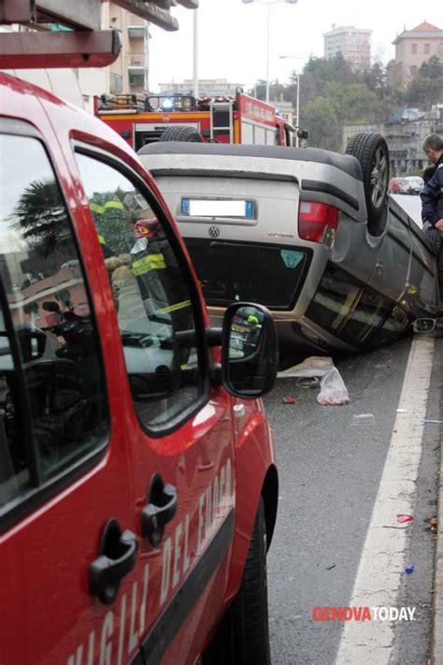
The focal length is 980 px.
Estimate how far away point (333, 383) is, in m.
7.605
